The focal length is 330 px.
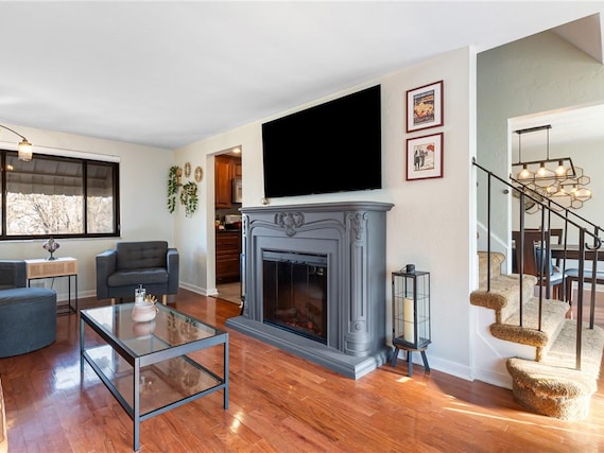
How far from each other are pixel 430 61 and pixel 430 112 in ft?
1.25

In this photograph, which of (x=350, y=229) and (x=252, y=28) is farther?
(x=350, y=229)

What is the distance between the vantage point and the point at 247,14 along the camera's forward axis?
189 cm

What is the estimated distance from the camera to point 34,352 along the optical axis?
267 cm

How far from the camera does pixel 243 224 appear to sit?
3.54 m

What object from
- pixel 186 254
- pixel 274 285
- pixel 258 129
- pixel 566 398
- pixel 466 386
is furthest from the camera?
pixel 186 254

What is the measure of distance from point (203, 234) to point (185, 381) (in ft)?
9.66

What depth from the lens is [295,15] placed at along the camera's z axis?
1.92 meters

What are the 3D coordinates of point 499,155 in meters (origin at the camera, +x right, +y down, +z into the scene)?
(1.89, -0.68, 3.29)

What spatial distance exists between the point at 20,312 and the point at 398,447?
2.96 metres

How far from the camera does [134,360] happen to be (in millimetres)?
1573

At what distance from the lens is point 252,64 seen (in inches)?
98.9

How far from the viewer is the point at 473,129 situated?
7.88ft

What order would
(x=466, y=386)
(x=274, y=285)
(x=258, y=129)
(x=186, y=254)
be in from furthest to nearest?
(x=186, y=254) > (x=258, y=129) > (x=274, y=285) > (x=466, y=386)

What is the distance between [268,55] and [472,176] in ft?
5.52

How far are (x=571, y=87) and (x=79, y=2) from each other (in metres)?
3.70

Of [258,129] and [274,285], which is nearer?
[274,285]

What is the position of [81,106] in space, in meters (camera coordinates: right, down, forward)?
(-2.27, -1.23, 3.32)

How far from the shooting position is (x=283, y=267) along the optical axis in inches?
126

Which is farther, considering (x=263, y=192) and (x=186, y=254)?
(x=186, y=254)

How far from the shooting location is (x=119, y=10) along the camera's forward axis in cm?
182

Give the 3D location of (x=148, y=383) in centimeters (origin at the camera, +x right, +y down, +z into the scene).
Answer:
(-98, 99, 206)

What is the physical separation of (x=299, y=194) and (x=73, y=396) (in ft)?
7.90
